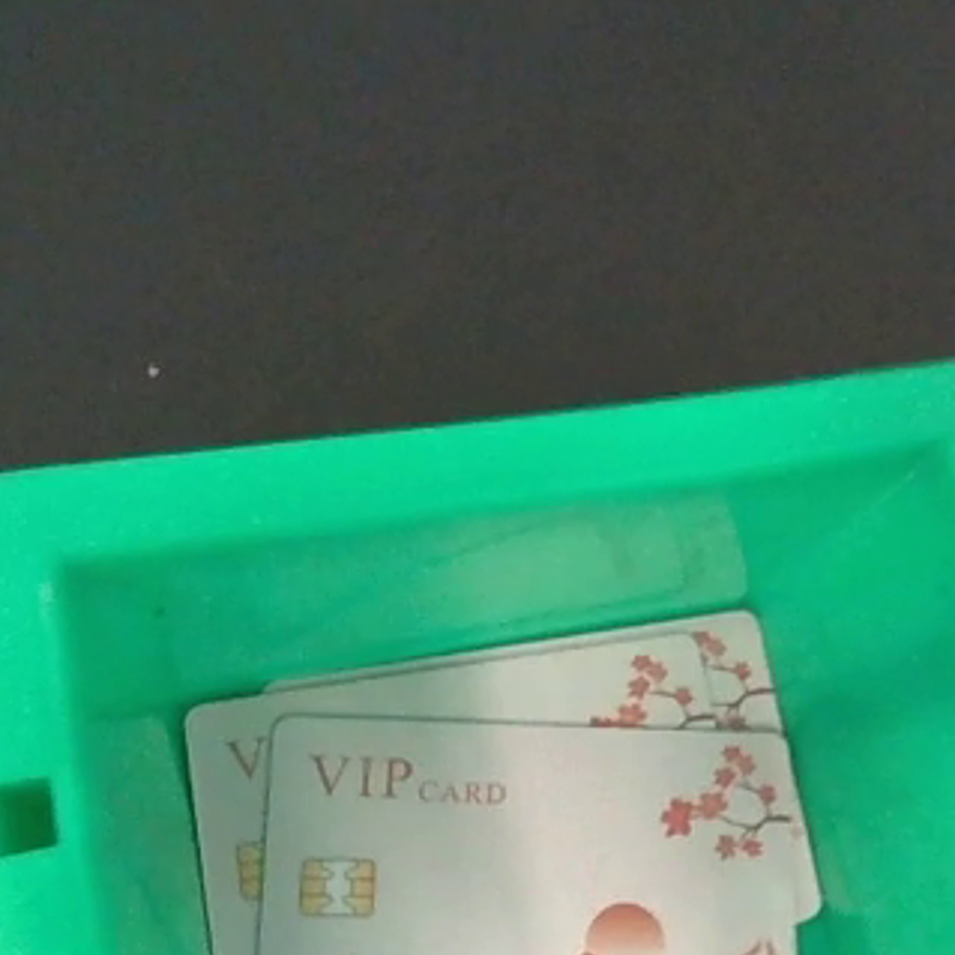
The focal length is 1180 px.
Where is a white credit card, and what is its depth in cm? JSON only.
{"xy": [525, 893], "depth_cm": 18.9}
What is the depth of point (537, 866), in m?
0.190
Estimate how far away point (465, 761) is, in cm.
19.2
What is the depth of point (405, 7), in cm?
23.9
